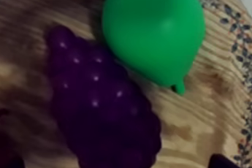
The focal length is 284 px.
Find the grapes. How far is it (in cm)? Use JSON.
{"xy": [103, 111], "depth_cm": 17.8}
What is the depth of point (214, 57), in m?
0.223
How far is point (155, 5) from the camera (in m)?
0.150
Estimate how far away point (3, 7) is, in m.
0.200
